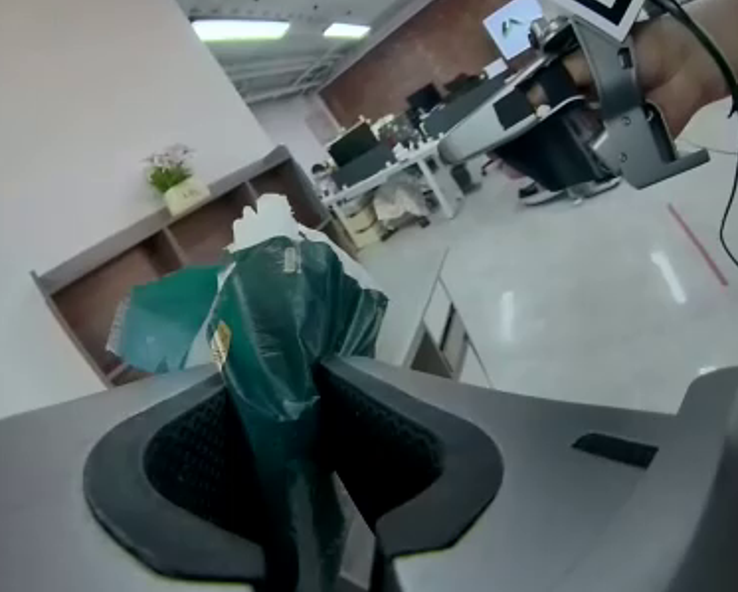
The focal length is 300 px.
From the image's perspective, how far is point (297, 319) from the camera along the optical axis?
0.321ft

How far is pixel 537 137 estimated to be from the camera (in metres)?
0.188

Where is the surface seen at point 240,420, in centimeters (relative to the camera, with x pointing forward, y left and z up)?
(9.3, 3.9, -4.3)

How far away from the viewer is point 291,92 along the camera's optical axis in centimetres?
388.7

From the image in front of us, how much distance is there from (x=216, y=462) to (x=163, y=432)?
0.034 m

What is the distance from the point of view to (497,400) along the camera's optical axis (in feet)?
0.283

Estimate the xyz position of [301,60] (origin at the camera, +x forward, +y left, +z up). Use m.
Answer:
(3.517, 0.827, 3.516)

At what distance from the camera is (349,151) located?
2937 mm

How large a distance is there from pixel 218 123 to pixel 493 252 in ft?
6.603

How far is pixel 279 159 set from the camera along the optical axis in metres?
0.939

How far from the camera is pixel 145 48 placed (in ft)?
2.024

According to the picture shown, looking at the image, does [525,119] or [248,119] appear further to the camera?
[248,119]

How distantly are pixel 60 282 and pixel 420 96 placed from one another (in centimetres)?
538.3

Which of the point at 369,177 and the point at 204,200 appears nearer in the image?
the point at 204,200

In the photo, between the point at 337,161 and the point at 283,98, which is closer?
the point at 337,161

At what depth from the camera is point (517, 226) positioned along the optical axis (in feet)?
7.604

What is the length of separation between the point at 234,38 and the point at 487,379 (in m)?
2.851

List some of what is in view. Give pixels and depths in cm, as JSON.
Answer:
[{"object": "green pack", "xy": [277, 341], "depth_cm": 9.5}]
